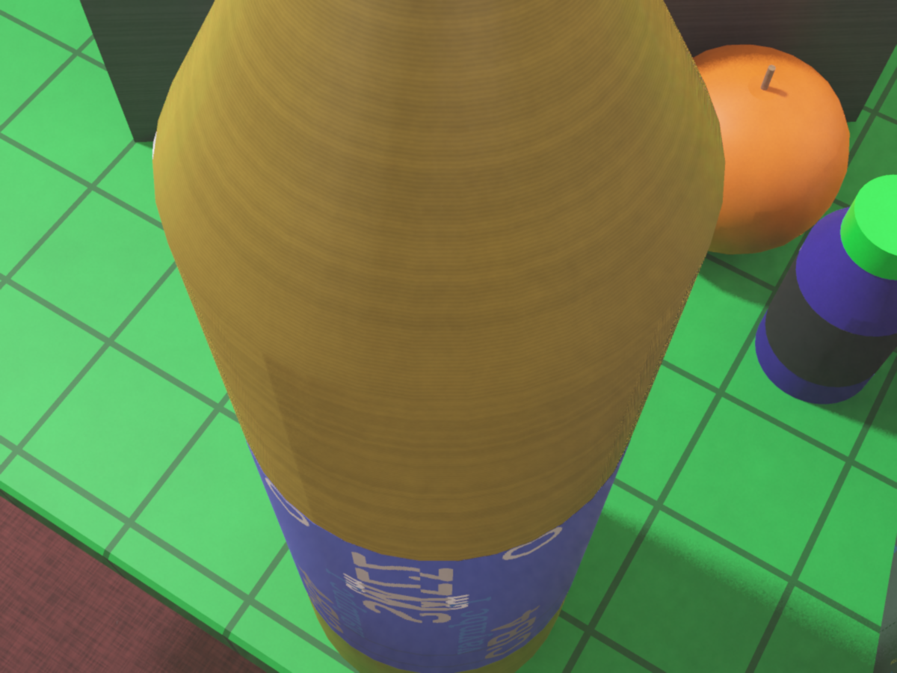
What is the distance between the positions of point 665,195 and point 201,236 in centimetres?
6.4

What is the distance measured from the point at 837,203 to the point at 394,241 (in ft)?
1.157

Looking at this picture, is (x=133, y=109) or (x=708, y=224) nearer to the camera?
(x=708, y=224)

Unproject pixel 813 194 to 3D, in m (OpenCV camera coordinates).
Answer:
(0.127, -0.050, 0.389)

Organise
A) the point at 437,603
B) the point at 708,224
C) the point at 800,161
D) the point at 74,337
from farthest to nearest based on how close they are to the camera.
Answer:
the point at 74,337 → the point at 800,161 → the point at 437,603 → the point at 708,224

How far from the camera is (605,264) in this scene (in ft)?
0.484

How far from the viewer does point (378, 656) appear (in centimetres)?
31.8

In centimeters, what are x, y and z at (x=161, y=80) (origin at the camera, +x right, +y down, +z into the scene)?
(-11.0, -9.8, 42.6)

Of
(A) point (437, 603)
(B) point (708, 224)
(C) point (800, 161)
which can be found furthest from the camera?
(C) point (800, 161)

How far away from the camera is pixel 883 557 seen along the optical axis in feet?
1.251

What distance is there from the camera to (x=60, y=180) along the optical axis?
0.450 m

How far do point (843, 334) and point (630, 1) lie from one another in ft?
0.830

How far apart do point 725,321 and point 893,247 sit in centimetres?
9.7

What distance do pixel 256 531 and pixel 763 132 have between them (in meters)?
0.220

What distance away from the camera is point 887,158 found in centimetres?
45.9

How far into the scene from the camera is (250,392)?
17.9cm

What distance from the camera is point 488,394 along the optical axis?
0.500ft

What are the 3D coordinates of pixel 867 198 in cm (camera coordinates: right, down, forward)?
(12.8, -4.2, 34.0)

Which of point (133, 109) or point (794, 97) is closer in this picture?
point (794, 97)

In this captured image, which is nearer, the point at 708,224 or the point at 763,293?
the point at 708,224

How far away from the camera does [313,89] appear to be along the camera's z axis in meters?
0.131

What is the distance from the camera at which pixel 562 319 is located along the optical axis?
14.9 centimetres

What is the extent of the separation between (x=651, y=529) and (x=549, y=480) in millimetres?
204
